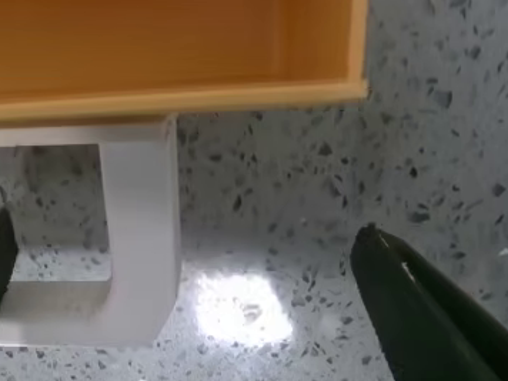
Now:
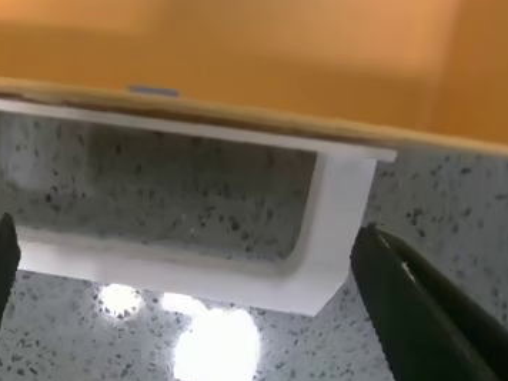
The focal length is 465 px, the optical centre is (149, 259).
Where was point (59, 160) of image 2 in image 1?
out of view
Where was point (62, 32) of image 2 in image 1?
out of view
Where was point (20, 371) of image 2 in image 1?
out of view
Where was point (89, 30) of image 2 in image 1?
out of view
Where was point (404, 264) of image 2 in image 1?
on the gripper
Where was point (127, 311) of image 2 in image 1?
out of view
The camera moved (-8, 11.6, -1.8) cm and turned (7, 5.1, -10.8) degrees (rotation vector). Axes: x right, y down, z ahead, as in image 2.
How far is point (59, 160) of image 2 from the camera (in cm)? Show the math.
Match in image 1: out of view, so can't triangulate
Depth ≈ 18.5 cm
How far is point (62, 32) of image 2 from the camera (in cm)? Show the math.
Match in image 1: out of view, so can't triangulate
Depth ≈ 17.3 cm
